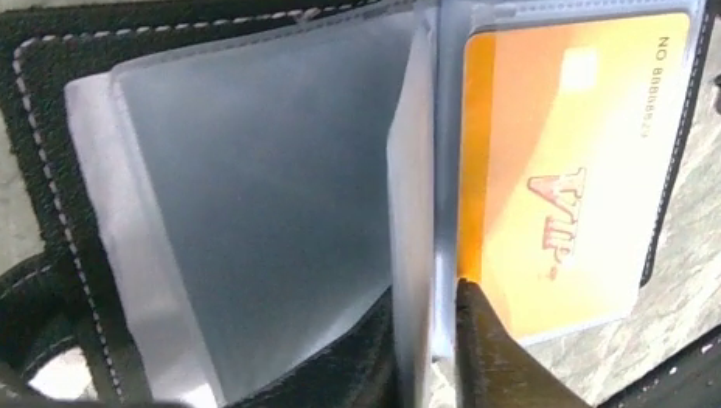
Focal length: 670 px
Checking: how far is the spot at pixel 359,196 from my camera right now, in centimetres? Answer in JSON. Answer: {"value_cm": 13.7}
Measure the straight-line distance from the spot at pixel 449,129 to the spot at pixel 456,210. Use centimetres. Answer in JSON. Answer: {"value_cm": 1.9}
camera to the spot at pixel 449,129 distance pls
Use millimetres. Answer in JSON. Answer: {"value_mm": 136}
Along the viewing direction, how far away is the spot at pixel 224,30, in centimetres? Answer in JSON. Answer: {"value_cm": 11.8}
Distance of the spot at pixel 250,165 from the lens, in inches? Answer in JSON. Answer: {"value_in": 5.0}
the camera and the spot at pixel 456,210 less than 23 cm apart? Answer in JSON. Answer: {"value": true}
